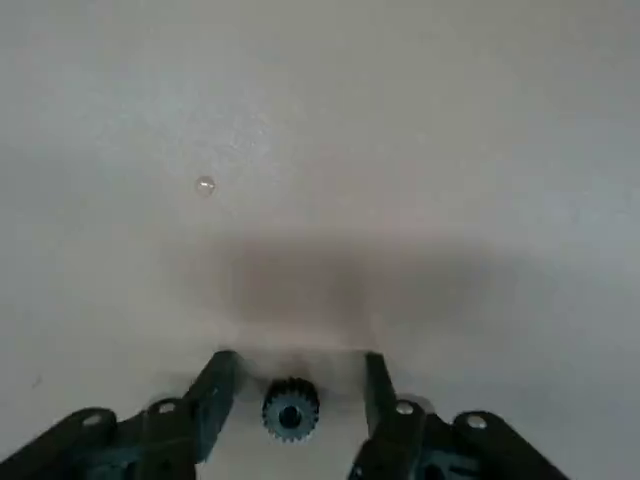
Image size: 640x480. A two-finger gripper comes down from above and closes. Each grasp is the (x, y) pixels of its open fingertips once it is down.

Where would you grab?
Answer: [[237, 398], [346, 410]]

